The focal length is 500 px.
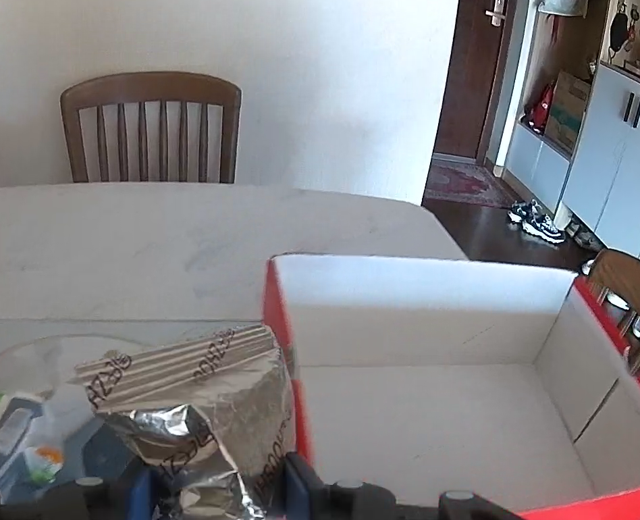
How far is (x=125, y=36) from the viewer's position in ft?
3.621

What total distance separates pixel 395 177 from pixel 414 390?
43.32 inches

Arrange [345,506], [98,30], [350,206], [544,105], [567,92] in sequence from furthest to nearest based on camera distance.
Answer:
1. [544,105]
2. [567,92]
3. [98,30]
4. [350,206]
5. [345,506]

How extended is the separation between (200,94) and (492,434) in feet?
3.441

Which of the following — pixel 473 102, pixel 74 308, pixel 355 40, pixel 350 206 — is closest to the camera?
pixel 74 308

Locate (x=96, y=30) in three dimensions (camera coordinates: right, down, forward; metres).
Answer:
(-0.516, -0.598, 1.075)

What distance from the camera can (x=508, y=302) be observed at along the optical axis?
1.378 feet

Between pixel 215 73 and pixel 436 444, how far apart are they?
109.7cm

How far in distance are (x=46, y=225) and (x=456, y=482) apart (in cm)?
53.8

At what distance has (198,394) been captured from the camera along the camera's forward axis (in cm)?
11.5

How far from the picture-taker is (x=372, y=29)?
47.57 inches

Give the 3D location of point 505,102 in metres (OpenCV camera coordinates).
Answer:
(1.194, -1.018, 2.939)

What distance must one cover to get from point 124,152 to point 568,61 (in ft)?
8.315

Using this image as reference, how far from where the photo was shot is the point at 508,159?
304.6 centimetres

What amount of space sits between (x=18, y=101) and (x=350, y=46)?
34.48 inches

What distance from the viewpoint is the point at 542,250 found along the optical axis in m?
2.426

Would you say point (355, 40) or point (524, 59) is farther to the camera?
point (524, 59)

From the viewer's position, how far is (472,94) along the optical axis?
118.90 inches

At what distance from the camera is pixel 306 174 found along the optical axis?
1.403 metres

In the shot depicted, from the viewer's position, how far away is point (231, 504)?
109 mm

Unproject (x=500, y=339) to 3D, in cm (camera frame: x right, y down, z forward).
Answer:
(16.9, 6.7, 44.1)

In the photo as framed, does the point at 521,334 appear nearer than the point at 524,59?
Yes

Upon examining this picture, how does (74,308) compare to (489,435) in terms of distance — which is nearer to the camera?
(489,435)
